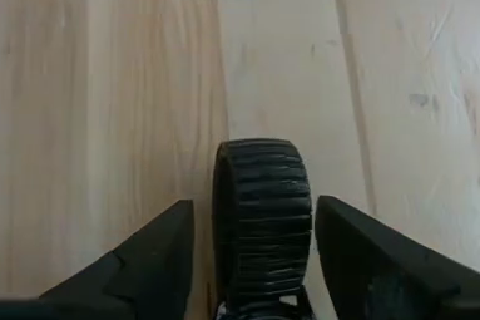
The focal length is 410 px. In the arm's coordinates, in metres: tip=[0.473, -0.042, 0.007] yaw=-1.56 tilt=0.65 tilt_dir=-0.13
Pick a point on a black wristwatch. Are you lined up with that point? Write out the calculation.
Black wristwatch: at (260, 215)
Going straight down, the gripper lands at: (259, 214)
Offset right in the picture ≈ -0.002 m
Offset up in the picture ≈ -0.001 m
Picture right, in the arm's axes = (cos(yaw), sin(yaw)) = (cos(-1.56), sin(-1.56)) = (0.011, -1.000)
Picture up, in the arm's axes = (-sin(yaw), cos(yaw)) = (1.000, 0.011)
Move = offset right · picture right + offset up · picture up = -0.002 · (0.011, -1.000) + (-0.001) · (1.000, 0.011) = (-0.001, 0.002) m
Target = tip + move = (0.473, -0.042) + (-0.001, 0.002) = (0.472, -0.040) m
Length of the move = √((-0.001)² + 0.002²) = 0.002 m
Lined up (within 0.02 m)? 0.002 < 0.02, so yes
